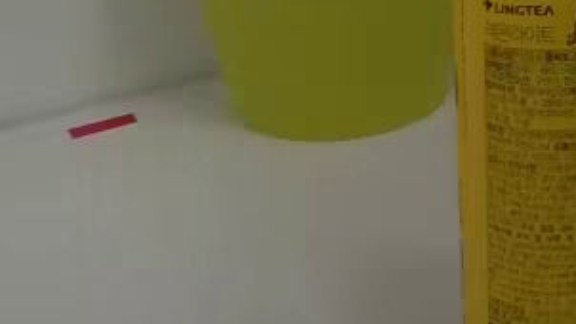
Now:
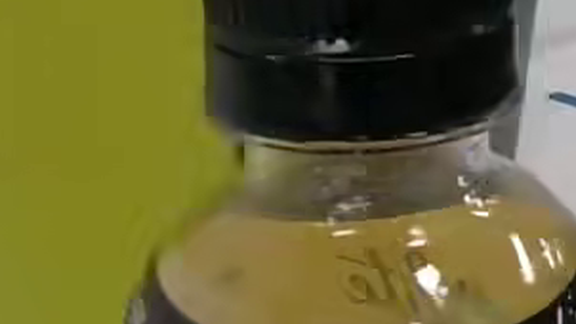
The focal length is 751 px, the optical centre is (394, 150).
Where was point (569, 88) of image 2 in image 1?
out of view
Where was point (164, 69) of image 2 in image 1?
out of view
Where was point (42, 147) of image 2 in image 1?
out of view
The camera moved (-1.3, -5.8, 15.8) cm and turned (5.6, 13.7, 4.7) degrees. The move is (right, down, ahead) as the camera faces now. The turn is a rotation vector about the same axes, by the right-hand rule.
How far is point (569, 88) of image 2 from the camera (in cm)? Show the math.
Same point in image 1: out of view, so can't triangulate
Depth by eye ~ 62.9 cm
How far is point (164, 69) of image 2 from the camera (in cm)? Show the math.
Same point in image 1: out of view, so can't triangulate
Depth by eye ~ 27.5 cm
